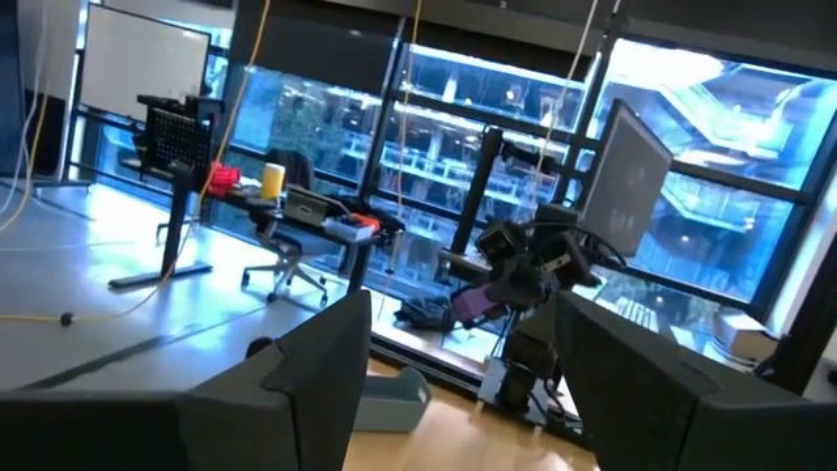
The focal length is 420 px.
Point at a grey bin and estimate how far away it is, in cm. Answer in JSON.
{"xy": [387, 403], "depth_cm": 60.1}
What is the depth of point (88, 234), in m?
3.209
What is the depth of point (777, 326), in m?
2.867
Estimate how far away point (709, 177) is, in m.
3.076
